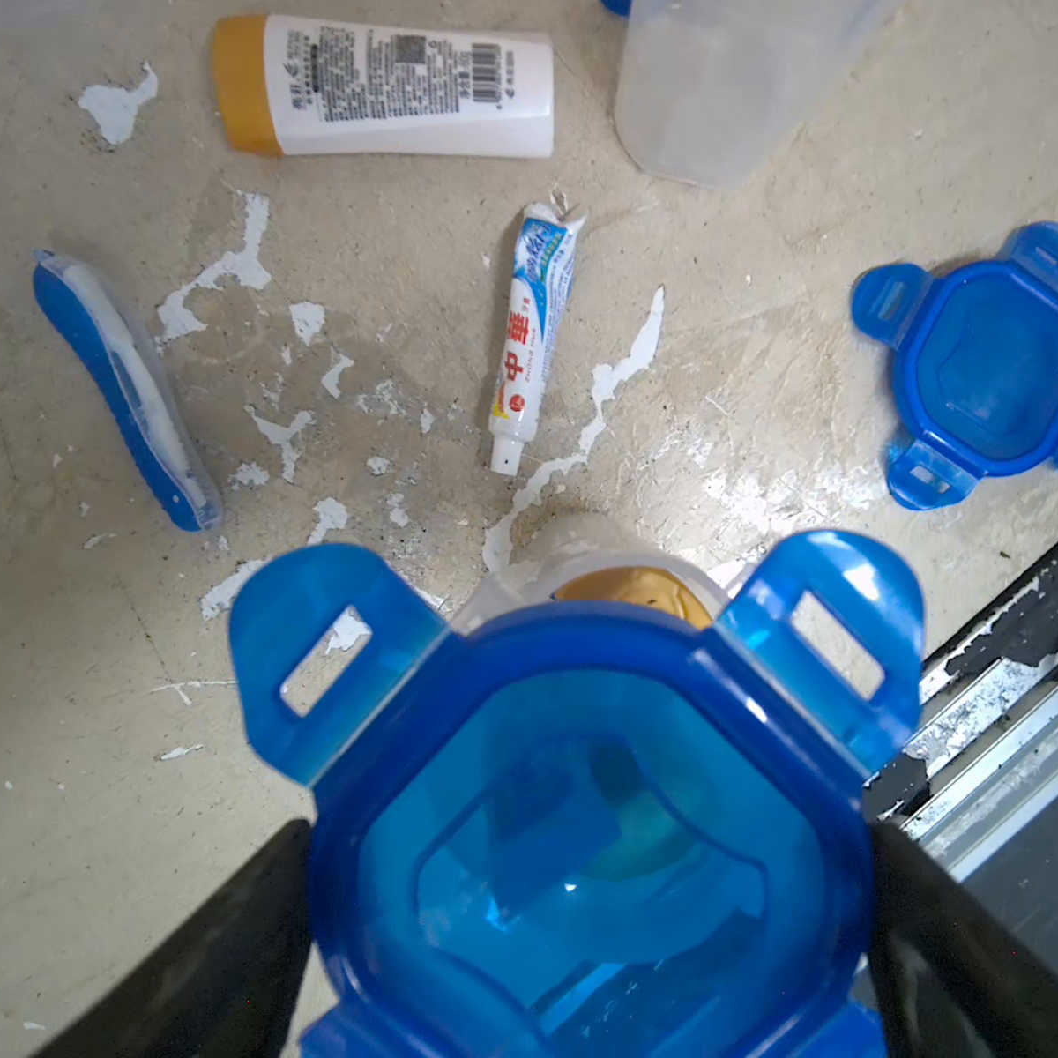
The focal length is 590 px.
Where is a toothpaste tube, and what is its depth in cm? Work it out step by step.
Location: (535, 340)
Endpoints: (506, 475), (555, 196)
Apparent span = sqrt((555 - 506)^2 + (475 - 196)^2) = 283 px
Actual span: about 10.9 cm
Depth = focal length * actual span / apparent span = 590 * 10.9 / 283 = 22.7 cm
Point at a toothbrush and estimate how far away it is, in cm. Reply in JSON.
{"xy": [122, 393], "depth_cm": 22.2}
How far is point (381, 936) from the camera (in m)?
0.087
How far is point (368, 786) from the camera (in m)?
0.084
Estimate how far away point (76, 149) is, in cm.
22.5
